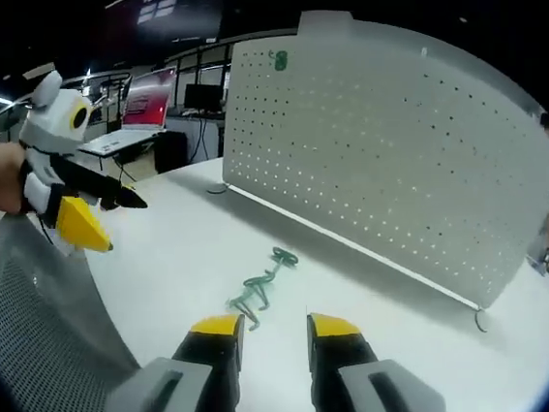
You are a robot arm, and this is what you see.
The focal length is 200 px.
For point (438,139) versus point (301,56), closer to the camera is point (438,139).
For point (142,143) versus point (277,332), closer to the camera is point (277,332).
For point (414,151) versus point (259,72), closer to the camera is point (414,151).
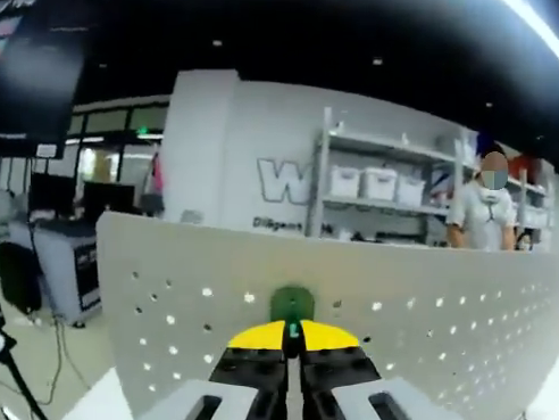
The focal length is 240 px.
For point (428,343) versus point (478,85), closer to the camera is point (428,343).
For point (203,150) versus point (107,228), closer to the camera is point (107,228).
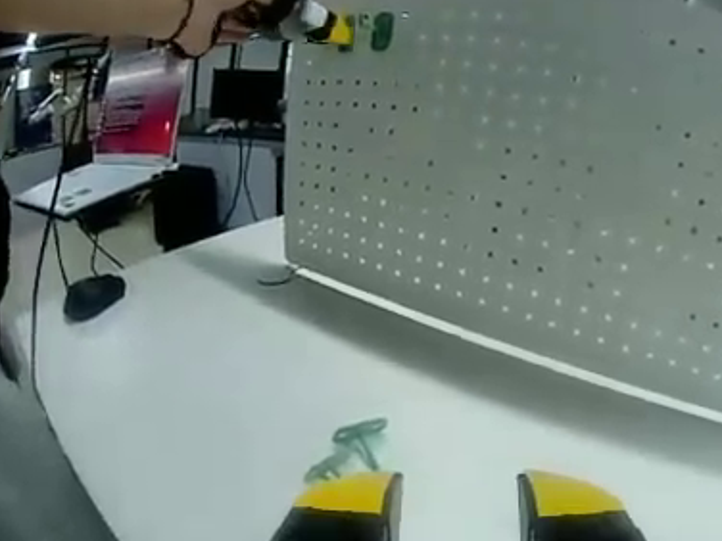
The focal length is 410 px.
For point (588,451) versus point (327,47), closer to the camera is point (588,451).
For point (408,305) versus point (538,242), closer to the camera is point (538,242).
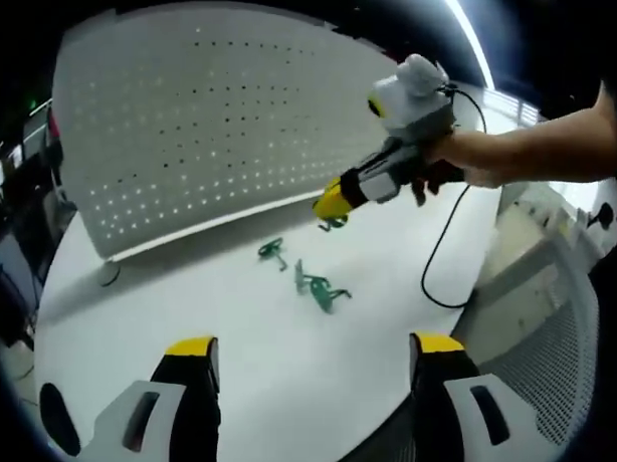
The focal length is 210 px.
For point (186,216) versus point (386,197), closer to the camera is point (386,197).
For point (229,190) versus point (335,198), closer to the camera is point (335,198).
